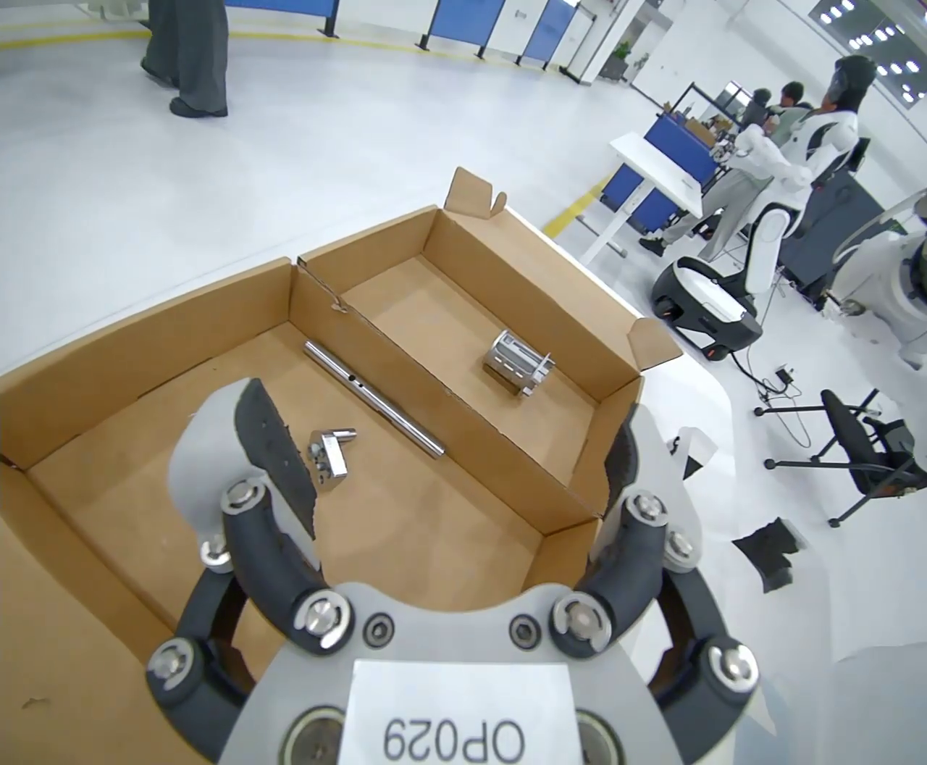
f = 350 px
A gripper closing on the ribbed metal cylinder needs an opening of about 4.2cm.
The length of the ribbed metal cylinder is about 6.4cm.
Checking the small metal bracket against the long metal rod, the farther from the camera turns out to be the long metal rod.
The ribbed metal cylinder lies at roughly 35.7cm from the camera.
